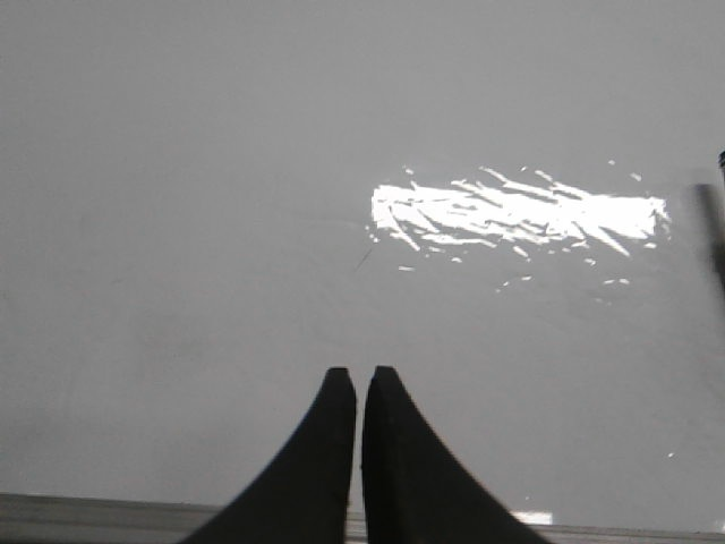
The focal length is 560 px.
distance point (228, 427) and point (625, 427)
(Unit: cm) A rough figure will do. Say it as you would aloud.
Eighteen centimetres.
between point (394, 451) and point (548, 449) which is further from camera
Point (548, 449).
Depth estimate for point (625, 427), please. (Unit: cm) A rough figure will do. Say it as you would aloud.
Twenty-six centimetres.
